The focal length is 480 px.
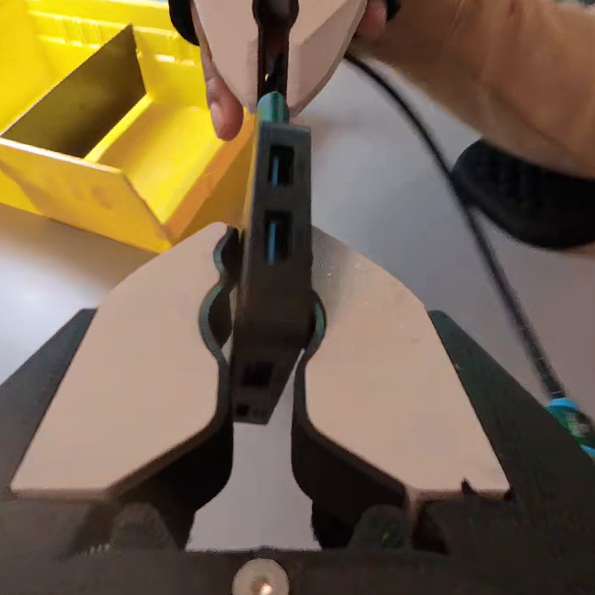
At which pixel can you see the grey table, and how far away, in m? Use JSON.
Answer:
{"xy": [40, 285], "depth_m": 0.372}

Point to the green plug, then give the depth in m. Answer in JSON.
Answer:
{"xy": [273, 105], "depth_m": 0.143}

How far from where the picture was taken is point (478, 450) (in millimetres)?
72

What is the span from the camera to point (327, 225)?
39.8 cm

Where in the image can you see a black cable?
[486,250]

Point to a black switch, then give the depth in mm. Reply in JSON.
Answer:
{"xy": [277, 224], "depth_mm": 100}

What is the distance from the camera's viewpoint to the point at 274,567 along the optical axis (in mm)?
54

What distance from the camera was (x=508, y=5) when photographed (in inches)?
11.17

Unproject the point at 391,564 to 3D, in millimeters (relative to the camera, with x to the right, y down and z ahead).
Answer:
(10, 29, 55)

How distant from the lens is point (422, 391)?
81 mm

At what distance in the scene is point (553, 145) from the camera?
34.5cm

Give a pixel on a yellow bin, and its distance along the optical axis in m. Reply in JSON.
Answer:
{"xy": [40, 119], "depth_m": 0.377}

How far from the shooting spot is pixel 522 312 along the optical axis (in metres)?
0.348

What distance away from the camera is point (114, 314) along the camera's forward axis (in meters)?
0.091

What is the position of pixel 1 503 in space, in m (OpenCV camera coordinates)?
(-0.038, 0.026, 0.061)
